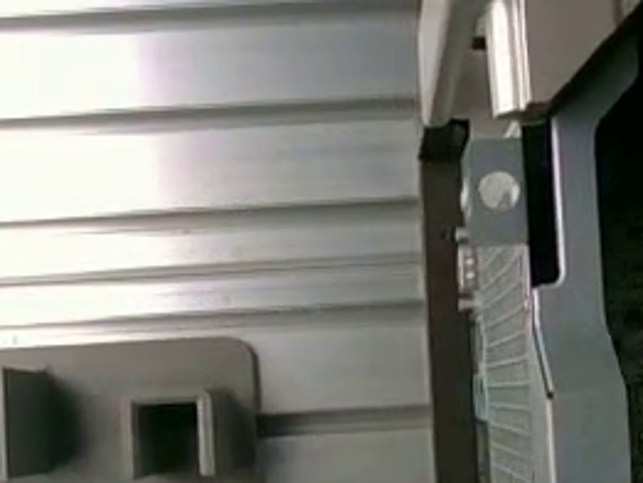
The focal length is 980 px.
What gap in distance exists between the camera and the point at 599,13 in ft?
0.699

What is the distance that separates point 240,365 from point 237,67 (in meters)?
0.115

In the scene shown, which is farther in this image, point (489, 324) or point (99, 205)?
point (99, 205)

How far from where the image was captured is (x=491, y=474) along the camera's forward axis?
0.309 meters

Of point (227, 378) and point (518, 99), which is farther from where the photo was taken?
point (227, 378)

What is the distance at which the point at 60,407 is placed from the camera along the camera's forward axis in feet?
1.213

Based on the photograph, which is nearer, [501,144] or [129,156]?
[501,144]

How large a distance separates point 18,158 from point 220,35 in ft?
0.298

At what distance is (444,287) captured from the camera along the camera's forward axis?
35.5cm

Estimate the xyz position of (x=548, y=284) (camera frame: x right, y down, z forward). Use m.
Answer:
(0.051, 0.010, 0.218)

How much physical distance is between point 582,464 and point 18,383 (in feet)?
0.713

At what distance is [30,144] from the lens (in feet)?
1.280

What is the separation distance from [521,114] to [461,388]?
0.154 metres

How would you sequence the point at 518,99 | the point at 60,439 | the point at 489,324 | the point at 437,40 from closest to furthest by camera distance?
the point at 518,99 → the point at 437,40 → the point at 489,324 → the point at 60,439

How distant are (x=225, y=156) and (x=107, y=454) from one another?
12.2cm

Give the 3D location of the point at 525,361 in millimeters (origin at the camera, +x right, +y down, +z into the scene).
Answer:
(48, 28, 227)

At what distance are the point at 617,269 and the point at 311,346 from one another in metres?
0.117

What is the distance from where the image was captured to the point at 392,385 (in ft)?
1.209

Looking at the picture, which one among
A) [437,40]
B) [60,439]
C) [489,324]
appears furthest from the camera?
[60,439]

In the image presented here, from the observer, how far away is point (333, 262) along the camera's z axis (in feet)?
1.238

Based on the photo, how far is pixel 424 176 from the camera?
364 mm

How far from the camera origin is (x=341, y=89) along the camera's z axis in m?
0.387

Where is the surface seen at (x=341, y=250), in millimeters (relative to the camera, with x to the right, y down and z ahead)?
(8, 4, 378)
